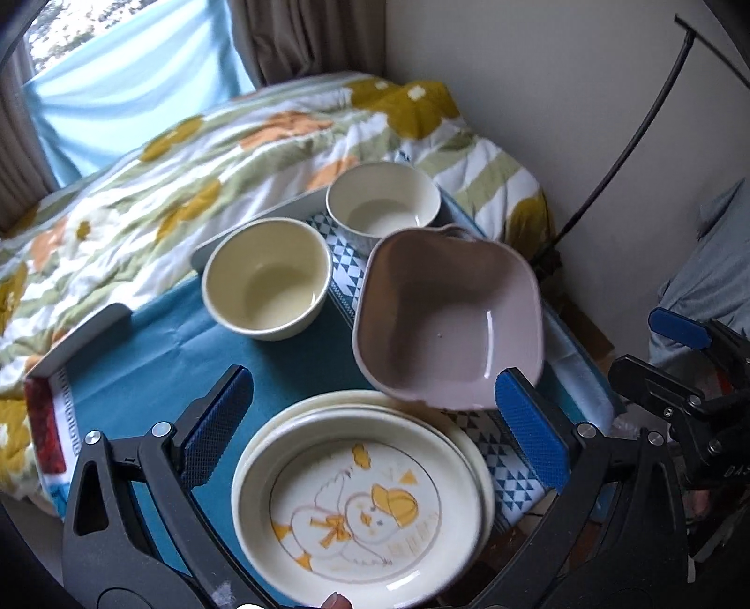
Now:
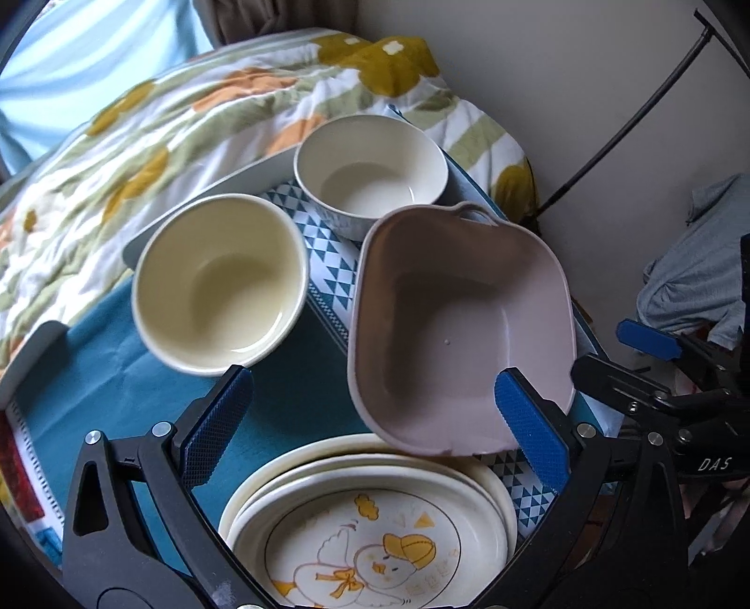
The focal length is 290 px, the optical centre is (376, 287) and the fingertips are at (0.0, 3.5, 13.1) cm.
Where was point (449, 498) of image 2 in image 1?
[432, 459]
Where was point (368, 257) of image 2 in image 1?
[372, 265]
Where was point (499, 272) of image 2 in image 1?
[482, 280]
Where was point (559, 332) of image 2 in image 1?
[530, 330]
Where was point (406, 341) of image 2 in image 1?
[406, 333]
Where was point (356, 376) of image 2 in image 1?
[361, 355]
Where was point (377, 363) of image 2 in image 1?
[381, 348]
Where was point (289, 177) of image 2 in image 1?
[323, 209]
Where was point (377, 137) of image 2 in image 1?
[390, 179]
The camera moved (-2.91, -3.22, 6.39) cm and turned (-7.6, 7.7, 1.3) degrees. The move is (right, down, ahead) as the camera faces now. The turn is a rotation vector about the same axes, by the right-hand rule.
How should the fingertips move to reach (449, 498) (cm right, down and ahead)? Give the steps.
Match in image 1: (432, 459)
Lens distortion: too large to triangulate
Depth by eye: about 13.2 cm
Right of the camera: about 4.3 cm
Down from the camera: about 12.4 cm
Offset = (right, down, depth) - fingertips = (4.3, 12.4, 13.2) - (0.0, 3.5, 13.1) = (4.3, 8.9, 0.1) cm
Between the fingers? no
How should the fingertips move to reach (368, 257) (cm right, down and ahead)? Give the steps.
Match in image 1: (372, 265)
Lens distortion: small
With the camera's turn undone = (372, 265) rotated by (7.6, -7.7, -1.3) degrees = (331, 226)
Parallax in x = 331 - 368 = -37 px
Pixels from centre = 331 - 376 = -45 px
Depth = (focal length * move right - pixels from centre * move ahead) / parallax = (290 * (-2.91) - (-45) * 6.39) / (-37) = (-843.9 - (-287.55)) / (-37) = -556.35 / (-37) = 15.0 cm
Right of the camera = (x - centre x) * depth / focal length = (368 - 376) * 15.0 / 290 = -0.4 cm
Down from the camera = (y - centre y) * depth / focal length = (257 - 287) * 15.0 / 290 = -1.6 cm
Offset = (right, down, depth) - fingertips = (-0.4, -1.6, 15.0) - (0.0, 3.5, 13.1) = (-0.4, -5.1, 1.9) cm
Between the fingers? no
